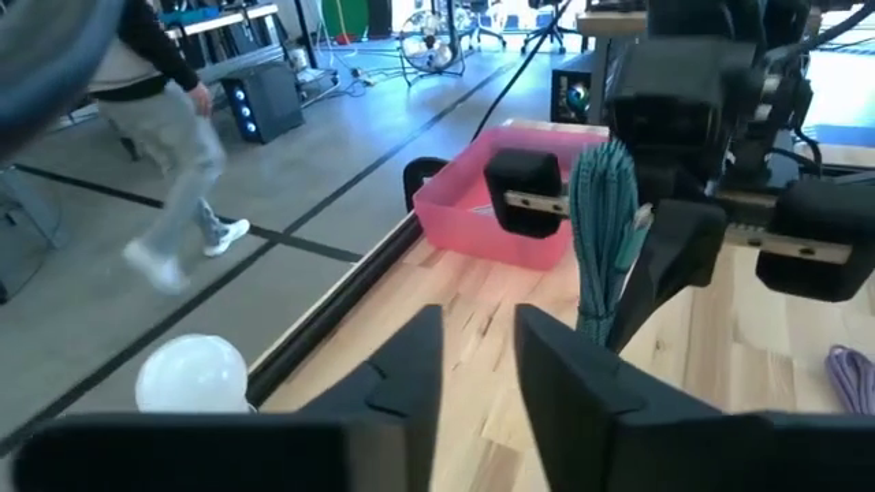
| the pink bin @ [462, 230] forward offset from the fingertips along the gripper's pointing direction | 40.7cm |
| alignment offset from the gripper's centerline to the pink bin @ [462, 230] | 1.5cm right, then 10.2cm down |
